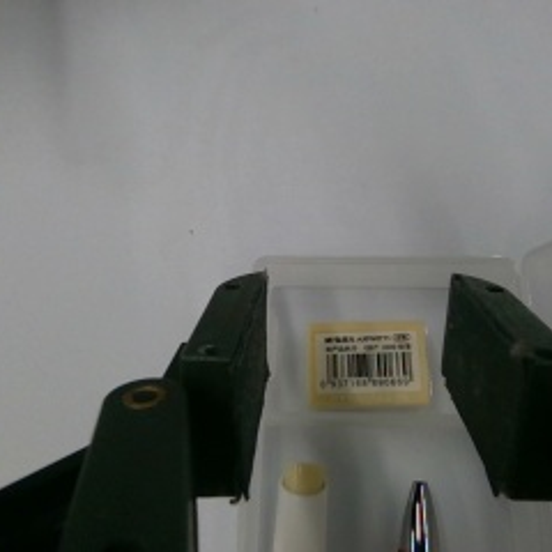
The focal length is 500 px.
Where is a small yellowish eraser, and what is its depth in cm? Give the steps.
Pixel: (366, 355)
Endpoints: (308, 366), (425, 363)
Size in pixels = √((425 − 308)² + (366 − 363)²) = 117 px
Real size ≈ 3.1 cm
Distance = focal length × real size ÷ size in pixels = 500 × 3.1 ÷ 117 = 13.2 cm
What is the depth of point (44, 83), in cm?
19.1
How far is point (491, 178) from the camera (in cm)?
16.8
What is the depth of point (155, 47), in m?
0.196
